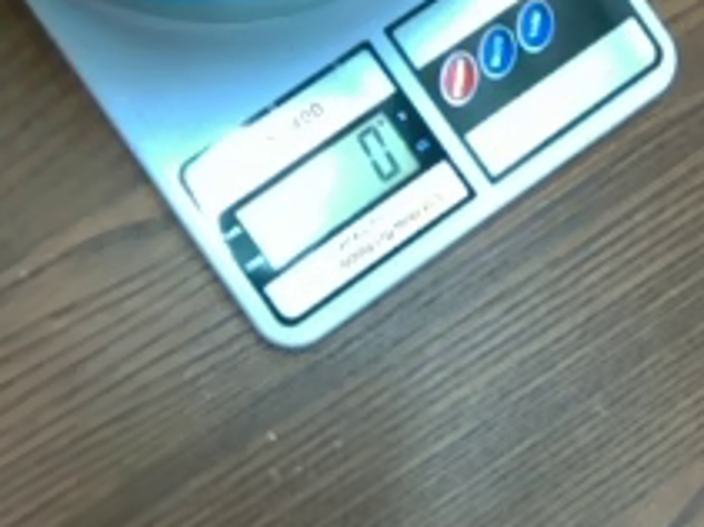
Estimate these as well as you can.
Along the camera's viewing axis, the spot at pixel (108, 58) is 311 millimetres out.
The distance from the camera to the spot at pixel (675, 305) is 329 millimetres.
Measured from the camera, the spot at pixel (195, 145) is 309 millimetres away.
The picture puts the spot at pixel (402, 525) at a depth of 319 millimetres.
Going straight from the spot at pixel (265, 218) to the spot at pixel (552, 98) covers 92 millimetres.
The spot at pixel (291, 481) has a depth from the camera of 319 millimetres.
